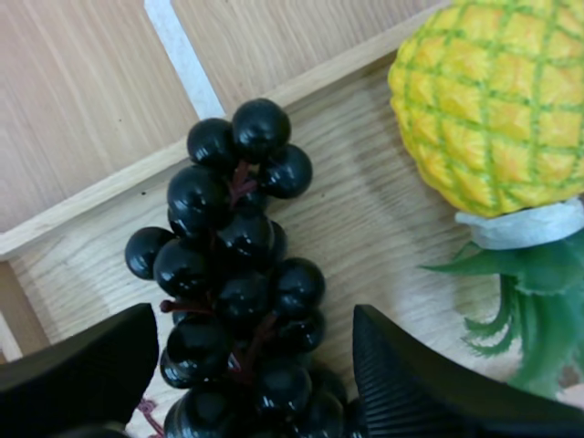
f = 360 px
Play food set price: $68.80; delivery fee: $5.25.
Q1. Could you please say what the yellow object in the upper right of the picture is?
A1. A toy pineapple

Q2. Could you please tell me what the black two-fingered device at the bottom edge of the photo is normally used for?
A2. It is normally used for grasping and holding objects.

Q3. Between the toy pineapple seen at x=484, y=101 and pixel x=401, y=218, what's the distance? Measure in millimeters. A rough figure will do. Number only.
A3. 66

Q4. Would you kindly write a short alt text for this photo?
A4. A wrist-camera view of a gripper over a bunch of artificial black grapes, with a yellow toy pineapple beside it on a wooden surface.

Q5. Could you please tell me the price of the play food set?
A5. $68.80

